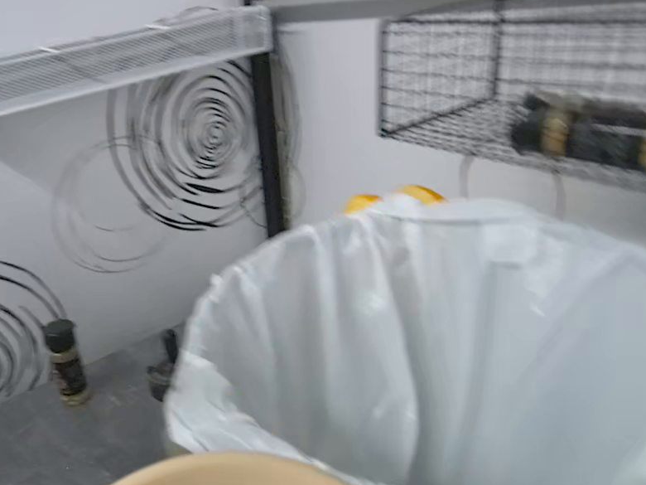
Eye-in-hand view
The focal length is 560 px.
- I want to know how far the spot at column 342, row 163 is from the spot at column 41, row 29. (Unit: m) Digits only.
= 0.447
- Is the spot at column 155, row 119 more distant from the camera than 2 meters? Yes or no?
= No.
- Depth estimate for the spot at column 195, row 100, please. (Unit: m) Digits only.
= 0.863
- please estimate depth for the spot at column 342, row 163
(Unit: m) Digits only.
= 0.875
- Camera-wise, the spot at column 325, row 385 or the spot at column 178, row 89, which is closer?
= spot at column 325, row 385
- How far is the spot at column 41, row 29 from me, looking through this camera, in m? Digits only.
= 0.698
- At what distance from the camera does the spot at column 435, row 279 appear, in m? Digits only.
= 0.403
